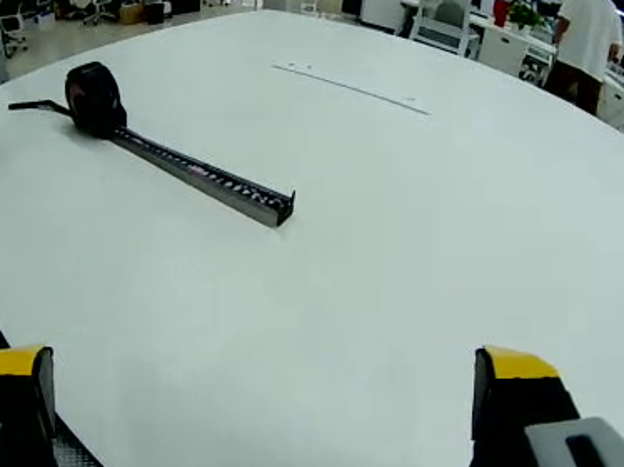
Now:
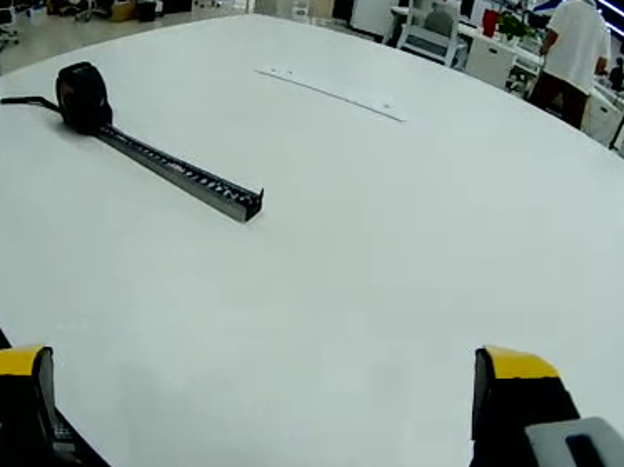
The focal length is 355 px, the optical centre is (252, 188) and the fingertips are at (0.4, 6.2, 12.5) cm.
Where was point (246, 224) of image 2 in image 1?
[276, 229]
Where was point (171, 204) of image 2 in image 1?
[193, 209]
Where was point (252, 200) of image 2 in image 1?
[284, 204]
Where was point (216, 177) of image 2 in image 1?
[242, 180]
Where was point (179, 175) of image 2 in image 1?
[202, 179]
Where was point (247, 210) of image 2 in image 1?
[279, 214]
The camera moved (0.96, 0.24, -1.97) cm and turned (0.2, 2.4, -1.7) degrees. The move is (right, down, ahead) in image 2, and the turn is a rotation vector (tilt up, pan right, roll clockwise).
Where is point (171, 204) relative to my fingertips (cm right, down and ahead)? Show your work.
Same point in image 1: (193, 209)
Lens distortion: small
Without the rotation = (193, 209) rotated by (-0.2, -2.4, 1.7) degrees = (177, 208)
Disparity in x = 177 − 171 = 6 px, too small to triangulate
Estimated depth ≈ 34.2 cm
Right of the camera ≈ -8.0 cm
Down from the camera ≈ 1.6 cm
Offset = (right, down, depth) − fingertips = (-8.0, 1.6, 34.2) − (0.4, 6.2, 12.5) = (-8.4, -4.6, 21.7) cm
Between the fingers? no
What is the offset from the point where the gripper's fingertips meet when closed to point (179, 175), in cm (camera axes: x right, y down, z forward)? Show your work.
Same point in image 1: (202, 179)
Lens distortion: small
Without the rotation = (202, 179) rotated by (-0.2, -2.4, 1.7) degrees = (187, 178)
Disparity in x = 187 − 179 = 8 px, too small to triangulate
Estimated depth ≈ 36.3 cm
Right of the camera = (x − centre x) × depth / focal length = (179 − 252) × 36.3 / 355 = -7.5 cm
Down from the camera = (y − centre y) × depth / focal length = (175 − 188) × 36.3 / 355 = -1.3 cm
Offset = (right, down, depth) − fingertips = (-7.5, -1.3, 36.3) − (0.4, 6.2, 12.5) = (-7.9, -7.5, 23.8) cm
Between the fingers? no
